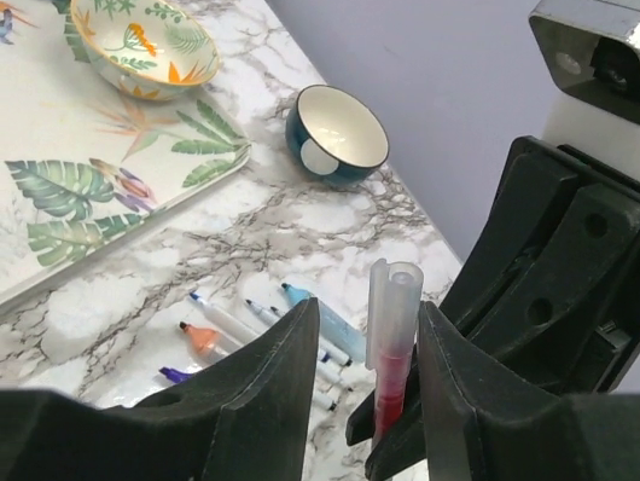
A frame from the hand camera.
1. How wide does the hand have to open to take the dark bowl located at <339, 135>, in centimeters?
11.0 cm
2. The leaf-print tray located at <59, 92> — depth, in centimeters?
39.7 cm
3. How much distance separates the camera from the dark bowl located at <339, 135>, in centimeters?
53.8 cm
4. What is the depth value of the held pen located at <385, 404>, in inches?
6.1 in
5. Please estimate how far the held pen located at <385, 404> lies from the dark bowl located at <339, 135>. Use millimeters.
427 mm
